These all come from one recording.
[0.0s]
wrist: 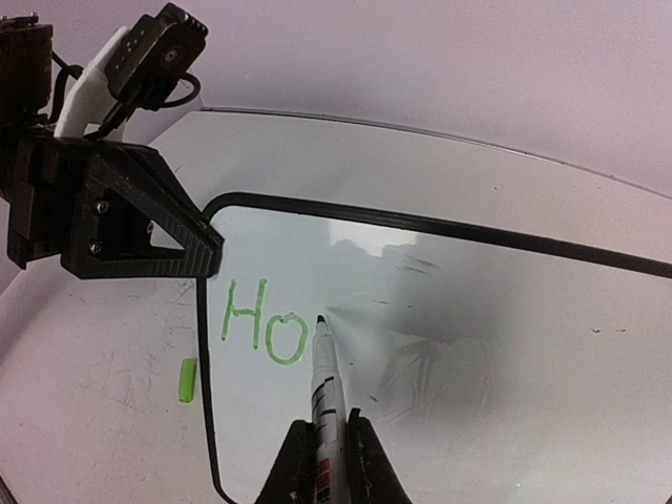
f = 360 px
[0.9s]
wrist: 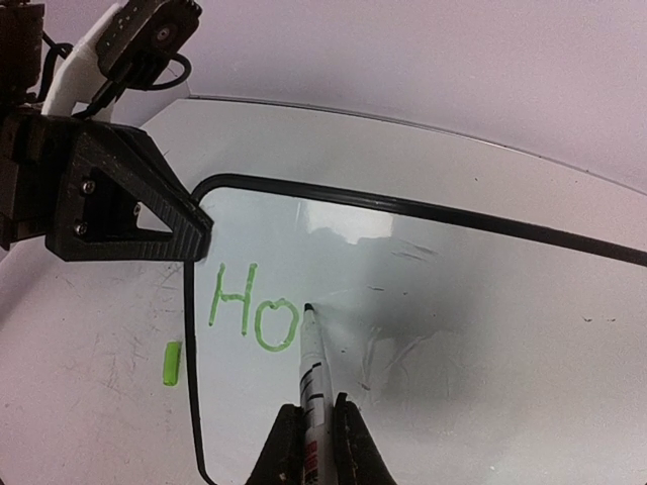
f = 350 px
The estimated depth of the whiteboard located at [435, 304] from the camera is 12.9 cm.
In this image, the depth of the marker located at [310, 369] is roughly 10.5 cm.
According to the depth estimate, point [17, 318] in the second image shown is 34.6 cm from the camera.
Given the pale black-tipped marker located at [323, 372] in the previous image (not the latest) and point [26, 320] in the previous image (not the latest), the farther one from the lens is point [26, 320] in the previous image (not the latest).
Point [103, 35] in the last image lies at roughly 12.3 cm from the camera.
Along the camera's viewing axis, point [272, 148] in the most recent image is 51.9 cm out.
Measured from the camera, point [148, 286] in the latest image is 36.3 cm away.
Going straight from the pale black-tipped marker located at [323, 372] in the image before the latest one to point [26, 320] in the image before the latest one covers 51.0 cm.
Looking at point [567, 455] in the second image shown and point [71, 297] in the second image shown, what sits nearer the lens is point [567, 455] in the second image shown.
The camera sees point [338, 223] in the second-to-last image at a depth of 13.8 cm.
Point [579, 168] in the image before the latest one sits 47.0 cm from the camera.
